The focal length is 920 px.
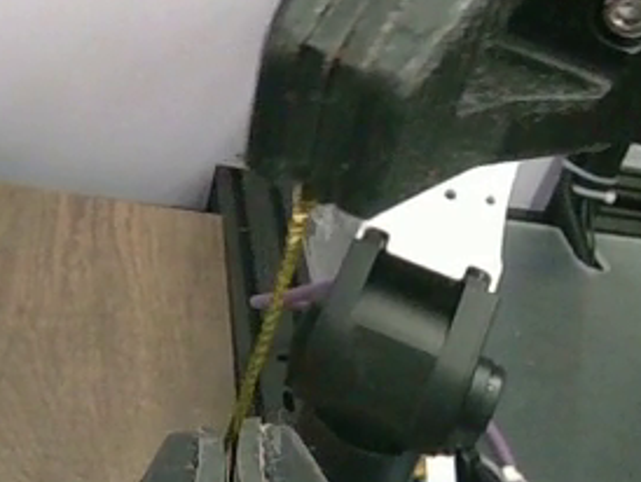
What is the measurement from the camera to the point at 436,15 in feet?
0.232

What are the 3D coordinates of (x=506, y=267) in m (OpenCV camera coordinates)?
(0.140, 0.019, 0.722)

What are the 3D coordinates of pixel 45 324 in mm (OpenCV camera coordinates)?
(-164, 49, 538)

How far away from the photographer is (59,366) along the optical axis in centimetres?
51.5

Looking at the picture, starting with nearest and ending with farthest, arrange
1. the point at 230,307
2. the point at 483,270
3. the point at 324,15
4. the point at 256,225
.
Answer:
the point at 324,15
the point at 483,270
the point at 230,307
the point at 256,225

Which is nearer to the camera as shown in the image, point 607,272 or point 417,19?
point 417,19

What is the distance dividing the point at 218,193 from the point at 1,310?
225 millimetres

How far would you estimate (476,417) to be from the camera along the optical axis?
1.295ft

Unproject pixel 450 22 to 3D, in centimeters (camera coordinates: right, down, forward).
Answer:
(1.0, -1.7, 7.1)

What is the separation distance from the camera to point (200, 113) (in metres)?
0.709

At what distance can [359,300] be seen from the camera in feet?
1.299

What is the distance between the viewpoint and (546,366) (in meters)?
0.635

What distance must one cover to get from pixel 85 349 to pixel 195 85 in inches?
9.78

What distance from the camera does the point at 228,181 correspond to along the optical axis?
2.367ft

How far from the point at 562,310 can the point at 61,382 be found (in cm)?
37.0

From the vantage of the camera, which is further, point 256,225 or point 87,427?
point 256,225

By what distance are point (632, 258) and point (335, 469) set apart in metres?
0.433

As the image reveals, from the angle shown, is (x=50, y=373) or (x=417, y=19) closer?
(x=417, y=19)

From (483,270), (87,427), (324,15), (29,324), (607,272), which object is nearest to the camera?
(324,15)

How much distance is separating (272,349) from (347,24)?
0.485 metres

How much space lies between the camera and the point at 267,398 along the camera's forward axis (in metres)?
0.525

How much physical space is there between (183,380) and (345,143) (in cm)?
47.9

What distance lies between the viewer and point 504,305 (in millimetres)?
679
